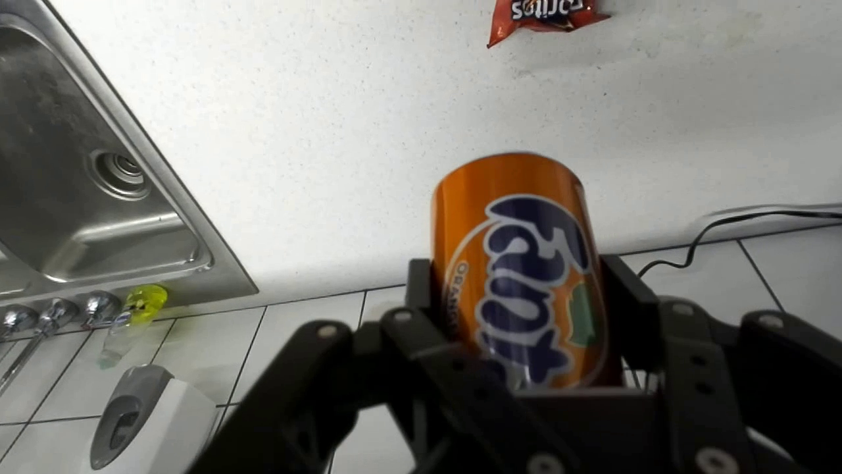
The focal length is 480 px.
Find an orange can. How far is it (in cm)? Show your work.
Position in the image: (516, 259)
Opposite edges: (438, 295), (598, 261)
Size in pixels = sqrt((598 - 438)**2 + (295 - 261)**2) = 164 px
Physical size ~ 4.9 cm
Distance = focal length * physical size / size in pixels = 480 * 4.9 / 164 = 14.3 cm
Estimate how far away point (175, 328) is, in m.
0.921
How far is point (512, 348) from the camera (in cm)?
12.4
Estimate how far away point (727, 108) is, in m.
0.602
